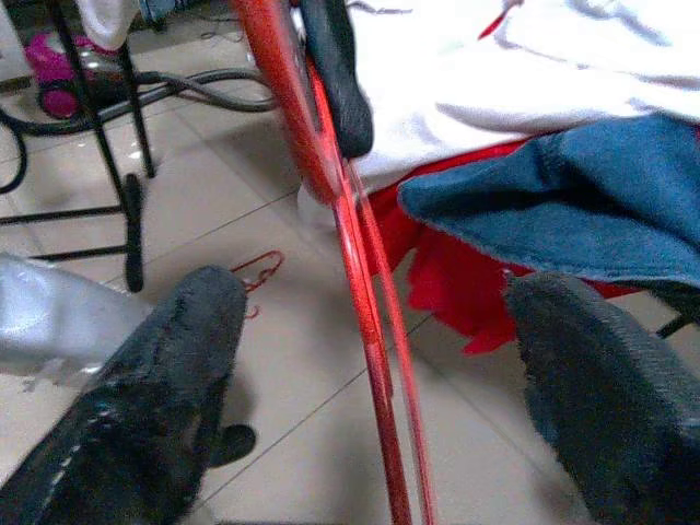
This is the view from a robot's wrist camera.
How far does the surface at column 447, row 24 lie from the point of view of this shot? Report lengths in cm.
The depth is 54.5 cm.
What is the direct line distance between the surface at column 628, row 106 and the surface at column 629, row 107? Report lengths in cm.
About 0.1 cm, straight-line.
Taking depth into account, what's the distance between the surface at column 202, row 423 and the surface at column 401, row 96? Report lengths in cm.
Best guess: 33.2 cm.
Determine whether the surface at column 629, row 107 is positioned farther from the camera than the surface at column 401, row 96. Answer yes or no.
no
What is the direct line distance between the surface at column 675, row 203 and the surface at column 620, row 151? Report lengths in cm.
About 4.8 cm.
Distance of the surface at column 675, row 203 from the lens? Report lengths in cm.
Close to 26.8 cm.
